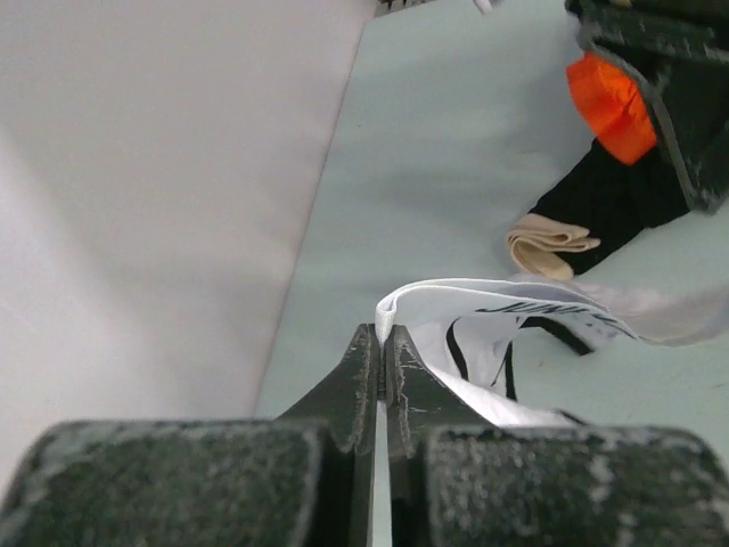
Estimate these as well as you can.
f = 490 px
How much farther from the viewer is the surface at [377, 71] than the surface at [85, 99] (m)?
It's 0.240 metres deeper.

Nearer to camera: the surface at [268, 324], or the surface at [726, 233]?
The surface at [726, 233].

Find the distance between the surface at [645, 251] and the camera. Give it in m.
The surface at [645, 251] sits about 0.429 metres away.

camera to the surface at [170, 340] distance pls
Give it in m.
Looks like 0.572 metres.

Distance of the surface at [726, 233] relative to the surface at [85, 99] (m)?
Estimated: 0.591 metres.

Taking depth into account, what's the distance between the surface at [377, 71] and the surface at [170, 340] (m)?
They're about 0.469 metres apart.

Is the surface at [672, 176] less than 0.2 metres from the camera? Reply YES or NO.
NO

If you stretched a string from the surface at [672, 176] straight to the surface at [645, 251], how long would it be (m)?
Around 0.070 metres, point to point.

